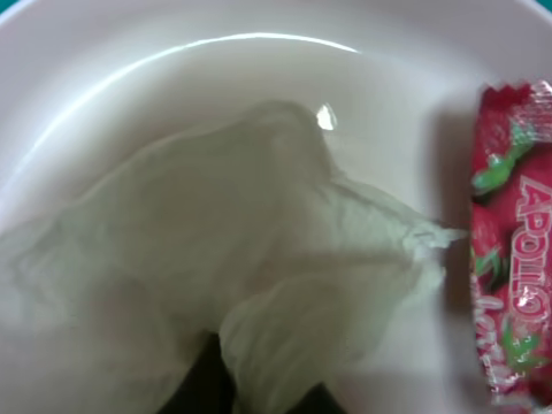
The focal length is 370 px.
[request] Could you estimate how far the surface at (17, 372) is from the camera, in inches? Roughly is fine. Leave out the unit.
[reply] 4
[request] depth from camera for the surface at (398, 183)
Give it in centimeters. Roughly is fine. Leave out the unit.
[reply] 10
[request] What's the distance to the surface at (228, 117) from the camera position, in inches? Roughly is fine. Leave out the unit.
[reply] 4
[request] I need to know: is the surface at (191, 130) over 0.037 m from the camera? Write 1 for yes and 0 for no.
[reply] 1
